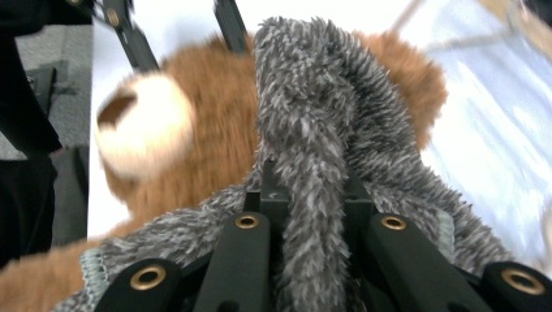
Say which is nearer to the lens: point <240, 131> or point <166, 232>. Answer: The nearer one is point <166, 232>.
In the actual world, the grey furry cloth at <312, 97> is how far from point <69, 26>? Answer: Straight line: 181.7 centimetres.
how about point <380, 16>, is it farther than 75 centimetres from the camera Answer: No
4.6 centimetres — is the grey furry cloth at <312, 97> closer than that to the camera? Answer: No
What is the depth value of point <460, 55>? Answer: Somewhere near 33.3 centimetres.
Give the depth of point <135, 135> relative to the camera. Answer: 13.4 centimetres or so.
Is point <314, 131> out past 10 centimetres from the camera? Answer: No
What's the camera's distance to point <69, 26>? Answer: The depth is 142.2 centimetres.
